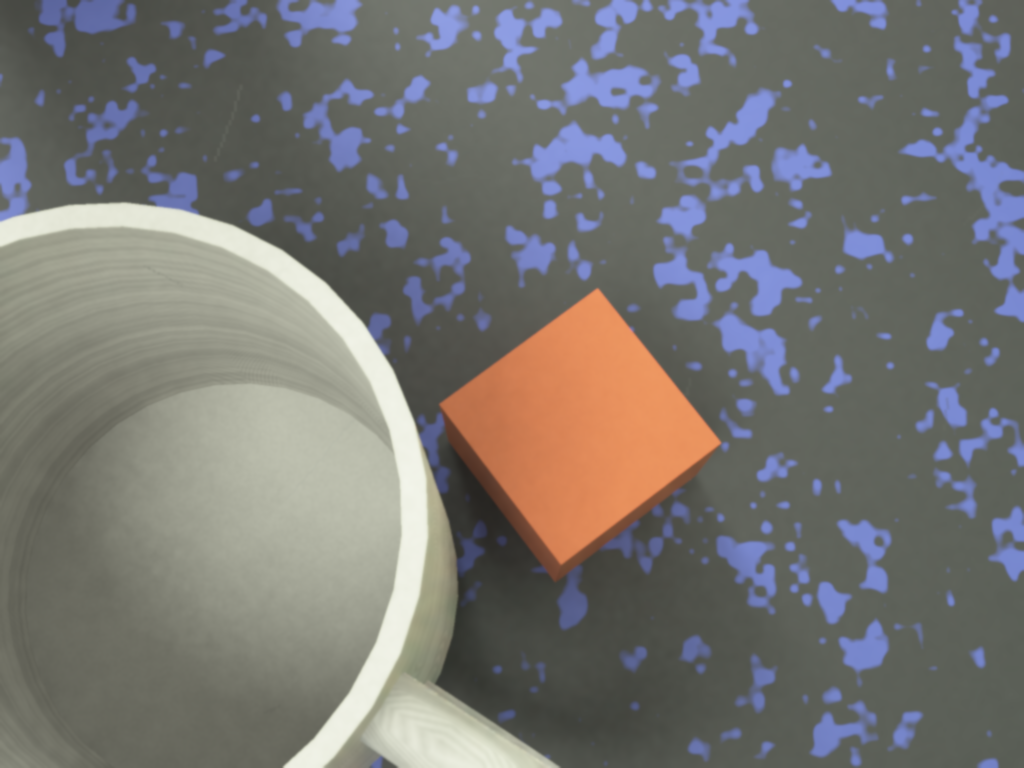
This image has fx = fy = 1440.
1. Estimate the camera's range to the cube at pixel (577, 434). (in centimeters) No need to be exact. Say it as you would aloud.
Twenty-three centimetres.
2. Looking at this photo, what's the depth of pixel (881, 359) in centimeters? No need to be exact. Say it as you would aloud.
Twenty-seven centimetres.
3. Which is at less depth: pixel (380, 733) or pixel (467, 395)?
Pixel (380, 733).
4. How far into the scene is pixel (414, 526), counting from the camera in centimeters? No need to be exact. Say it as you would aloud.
Seventeen centimetres.
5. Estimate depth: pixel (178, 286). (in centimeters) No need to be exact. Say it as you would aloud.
Twenty centimetres.
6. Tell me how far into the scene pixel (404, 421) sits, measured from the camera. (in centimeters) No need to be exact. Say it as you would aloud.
Seventeen centimetres.
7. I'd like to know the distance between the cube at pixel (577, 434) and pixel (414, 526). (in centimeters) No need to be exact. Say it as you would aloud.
Seven centimetres.
